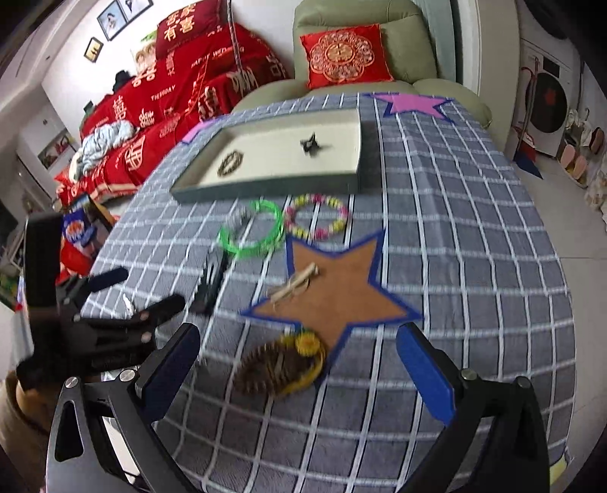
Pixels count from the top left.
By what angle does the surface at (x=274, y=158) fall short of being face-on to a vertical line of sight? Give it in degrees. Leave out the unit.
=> 1
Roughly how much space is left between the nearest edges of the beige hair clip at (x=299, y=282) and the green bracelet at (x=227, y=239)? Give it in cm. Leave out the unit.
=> 4.6
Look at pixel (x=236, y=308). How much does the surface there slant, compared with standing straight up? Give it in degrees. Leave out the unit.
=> 90
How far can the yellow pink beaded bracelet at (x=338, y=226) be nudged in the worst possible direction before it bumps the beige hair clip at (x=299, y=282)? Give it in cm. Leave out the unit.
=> 3.8
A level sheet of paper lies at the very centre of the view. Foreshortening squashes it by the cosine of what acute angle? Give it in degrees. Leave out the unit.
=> 38
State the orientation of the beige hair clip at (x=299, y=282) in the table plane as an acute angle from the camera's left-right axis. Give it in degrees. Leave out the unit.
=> 34
